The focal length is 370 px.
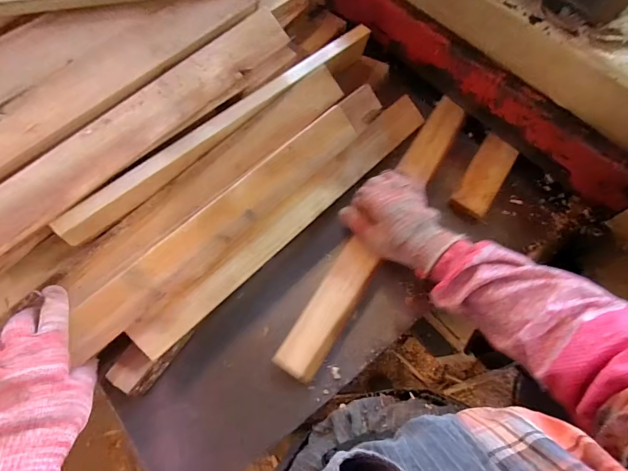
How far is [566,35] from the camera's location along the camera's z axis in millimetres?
391

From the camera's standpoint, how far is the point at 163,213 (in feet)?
1.456

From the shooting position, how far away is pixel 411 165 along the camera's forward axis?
1.674 feet

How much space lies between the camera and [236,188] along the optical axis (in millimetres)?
415

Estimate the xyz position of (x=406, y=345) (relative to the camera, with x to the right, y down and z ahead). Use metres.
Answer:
(0.314, 0.372, 1.242)

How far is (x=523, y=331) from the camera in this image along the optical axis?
0.335 m

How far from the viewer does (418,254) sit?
41.9 centimetres

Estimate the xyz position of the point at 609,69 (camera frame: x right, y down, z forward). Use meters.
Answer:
(0.299, -0.168, 0.372)

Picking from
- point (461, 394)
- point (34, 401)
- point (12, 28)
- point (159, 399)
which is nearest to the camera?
point (34, 401)

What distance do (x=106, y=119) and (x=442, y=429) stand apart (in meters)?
0.411

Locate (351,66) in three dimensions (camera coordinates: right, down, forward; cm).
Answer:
(5.8, -26.0, 56.5)

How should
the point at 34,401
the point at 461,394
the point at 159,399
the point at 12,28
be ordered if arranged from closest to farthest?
1. the point at 34,401
2. the point at 12,28
3. the point at 159,399
4. the point at 461,394

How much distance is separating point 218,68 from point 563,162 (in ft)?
1.436

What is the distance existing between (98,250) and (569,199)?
0.603 m

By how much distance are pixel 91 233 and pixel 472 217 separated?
467 millimetres

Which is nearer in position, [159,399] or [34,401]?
[34,401]

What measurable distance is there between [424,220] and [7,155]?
1.451 feet

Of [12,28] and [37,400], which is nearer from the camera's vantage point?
[37,400]

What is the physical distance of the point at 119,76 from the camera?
0.393 meters

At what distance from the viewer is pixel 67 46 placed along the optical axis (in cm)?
37.9

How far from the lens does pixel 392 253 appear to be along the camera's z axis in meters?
0.439

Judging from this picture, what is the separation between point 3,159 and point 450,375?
4.374 ft
